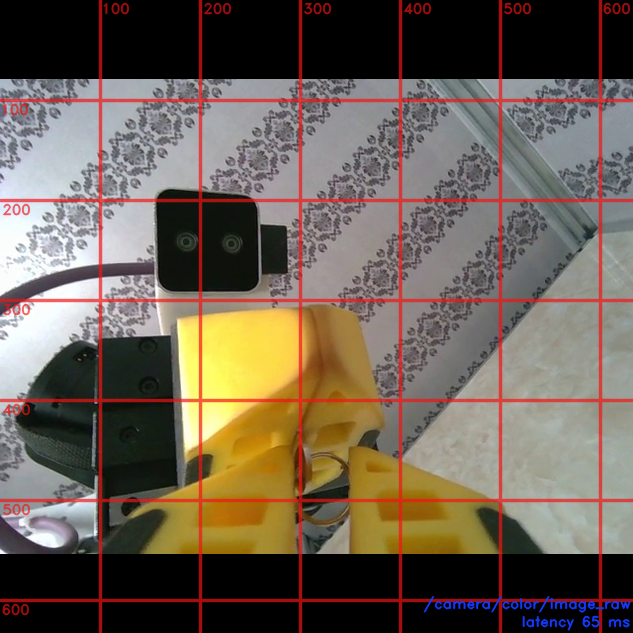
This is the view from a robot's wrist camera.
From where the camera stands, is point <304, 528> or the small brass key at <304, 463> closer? the small brass key at <304, 463>
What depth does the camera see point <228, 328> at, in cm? approximately 8.8 cm
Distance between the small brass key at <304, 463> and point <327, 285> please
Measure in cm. approximately 55.3 cm
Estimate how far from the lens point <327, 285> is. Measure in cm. approximately 64.3 cm
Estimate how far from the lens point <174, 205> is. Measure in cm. approximately 15.6 cm
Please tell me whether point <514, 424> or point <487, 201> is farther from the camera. point <487, 201>
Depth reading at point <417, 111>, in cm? approximately 62.7 cm
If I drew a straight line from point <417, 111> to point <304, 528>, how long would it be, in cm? approximately 73.5 cm
